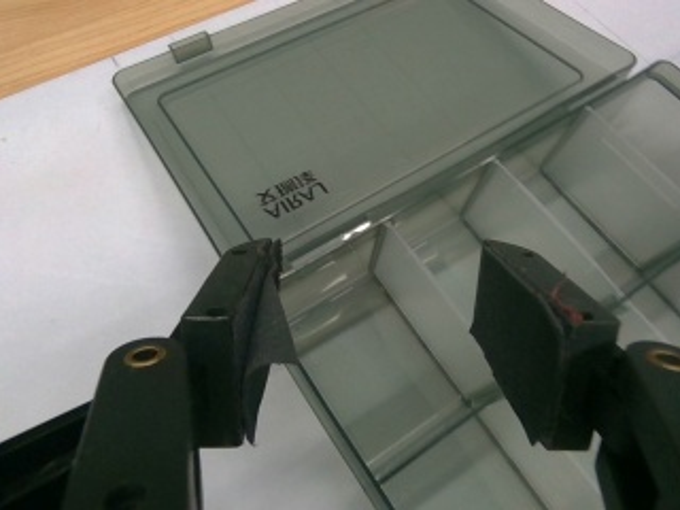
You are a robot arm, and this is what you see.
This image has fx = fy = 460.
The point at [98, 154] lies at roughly 207 mm from the camera.
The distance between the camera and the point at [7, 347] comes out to 169 mm.
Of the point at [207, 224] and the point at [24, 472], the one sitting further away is the point at [207, 224].
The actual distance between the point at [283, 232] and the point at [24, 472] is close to 128 mm.
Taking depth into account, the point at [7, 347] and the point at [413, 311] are 152 mm apart.
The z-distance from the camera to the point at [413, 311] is 172 mm.
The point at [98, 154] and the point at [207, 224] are 64 mm apart.
